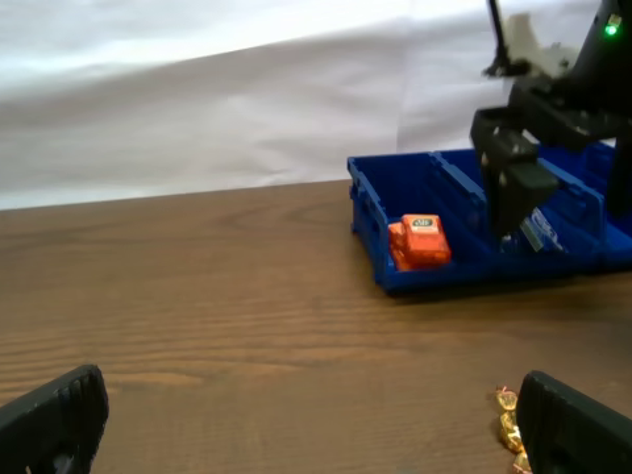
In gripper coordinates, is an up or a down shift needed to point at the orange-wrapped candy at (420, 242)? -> down
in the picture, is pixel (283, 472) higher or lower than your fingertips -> lower
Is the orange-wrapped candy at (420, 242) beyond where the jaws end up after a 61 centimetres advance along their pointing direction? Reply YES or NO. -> NO
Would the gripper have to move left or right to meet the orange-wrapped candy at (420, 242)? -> right
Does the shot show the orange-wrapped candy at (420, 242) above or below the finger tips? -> above
